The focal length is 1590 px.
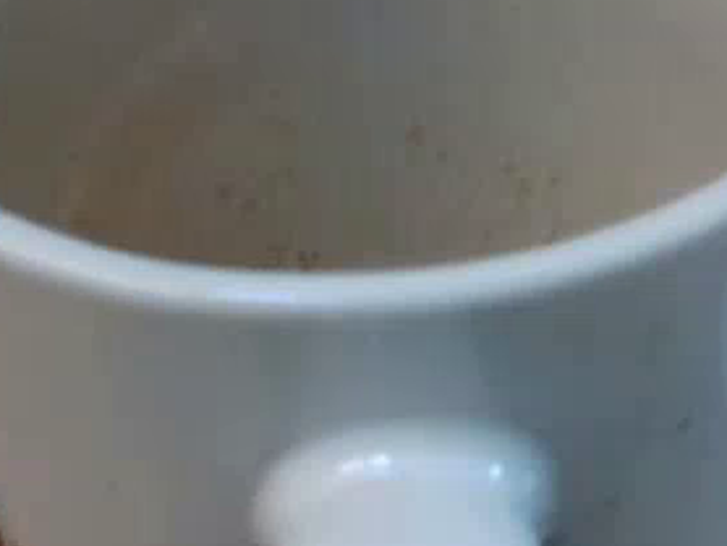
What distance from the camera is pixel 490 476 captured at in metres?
0.099

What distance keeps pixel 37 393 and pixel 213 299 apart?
0.021 metres

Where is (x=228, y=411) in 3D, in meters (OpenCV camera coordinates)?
(-0.009, 0.009, 0.102)

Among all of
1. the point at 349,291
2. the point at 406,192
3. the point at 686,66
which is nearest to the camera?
the point at 349,291

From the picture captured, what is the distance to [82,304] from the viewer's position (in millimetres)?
101

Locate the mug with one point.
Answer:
(359, 273)

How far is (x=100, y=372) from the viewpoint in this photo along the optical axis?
10.5cm

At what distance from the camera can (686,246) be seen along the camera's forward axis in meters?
0.099

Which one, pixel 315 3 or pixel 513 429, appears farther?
pixel 315 3

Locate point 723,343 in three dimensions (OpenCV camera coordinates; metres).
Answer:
(0.025, 0.005, 0.109)

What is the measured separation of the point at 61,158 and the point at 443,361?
0.069 m

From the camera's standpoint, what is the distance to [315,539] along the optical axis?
9.6 centimetres

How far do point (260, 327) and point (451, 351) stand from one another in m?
0.012

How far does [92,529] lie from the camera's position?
0.120 meters

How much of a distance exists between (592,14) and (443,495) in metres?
0.079

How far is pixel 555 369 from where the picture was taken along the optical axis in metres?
0.101

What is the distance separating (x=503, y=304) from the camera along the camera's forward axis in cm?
9.5

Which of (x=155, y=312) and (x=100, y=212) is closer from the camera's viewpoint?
(x=155, y=312)
